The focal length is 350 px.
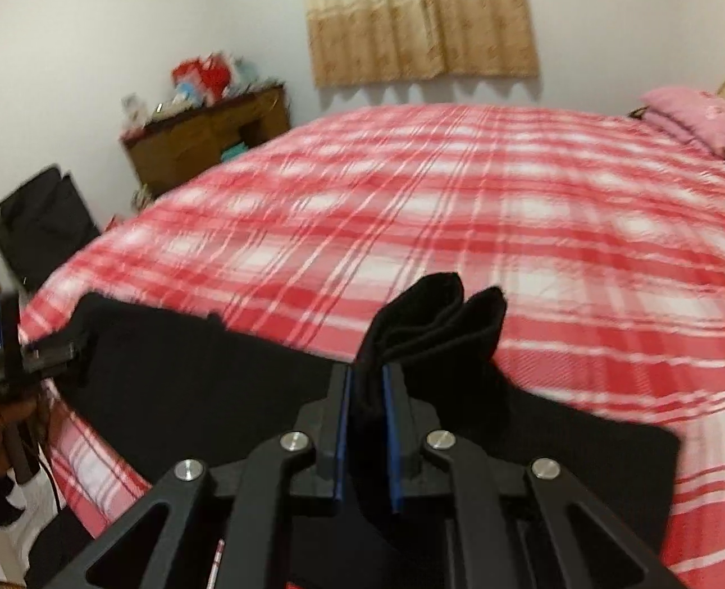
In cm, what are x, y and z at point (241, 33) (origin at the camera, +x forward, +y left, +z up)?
(209.3, 99.6, 212.8)

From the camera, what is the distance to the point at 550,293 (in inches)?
11.18

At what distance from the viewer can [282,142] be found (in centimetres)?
97.2

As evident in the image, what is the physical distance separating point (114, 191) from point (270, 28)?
1681 millimetres

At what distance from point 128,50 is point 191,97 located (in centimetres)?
66.0

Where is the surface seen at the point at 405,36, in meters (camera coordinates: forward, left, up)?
(1.710, -0.271, 1.618)

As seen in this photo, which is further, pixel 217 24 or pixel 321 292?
pixel 217 24

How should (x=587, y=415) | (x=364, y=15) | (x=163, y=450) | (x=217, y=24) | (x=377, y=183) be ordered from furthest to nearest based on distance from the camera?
1. (x=217, y=24)
2. (x=364, y=15)
3. (x=377, y=183)
4. (x=163, y=450)
5. (x=587, y=415)

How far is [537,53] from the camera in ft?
4.939

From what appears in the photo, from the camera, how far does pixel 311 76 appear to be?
2178 millimetres

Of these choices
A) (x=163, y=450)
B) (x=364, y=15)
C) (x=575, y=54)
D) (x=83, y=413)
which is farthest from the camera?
(x=364, y=15)

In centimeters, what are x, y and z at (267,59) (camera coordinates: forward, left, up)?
(218.7, 75.2, 185.1)

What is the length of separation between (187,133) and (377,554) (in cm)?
210.5

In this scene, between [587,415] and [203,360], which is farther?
[203,360]

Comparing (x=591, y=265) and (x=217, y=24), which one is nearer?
(x=591, y=265)

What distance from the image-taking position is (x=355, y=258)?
0.386 metres

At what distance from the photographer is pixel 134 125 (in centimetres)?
161.4

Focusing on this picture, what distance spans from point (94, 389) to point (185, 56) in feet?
8.948

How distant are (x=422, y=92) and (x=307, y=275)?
7.027 ft

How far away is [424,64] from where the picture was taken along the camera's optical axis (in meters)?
1.753

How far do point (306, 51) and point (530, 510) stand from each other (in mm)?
2751

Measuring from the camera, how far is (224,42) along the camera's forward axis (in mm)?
2156

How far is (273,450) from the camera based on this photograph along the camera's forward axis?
0.075m
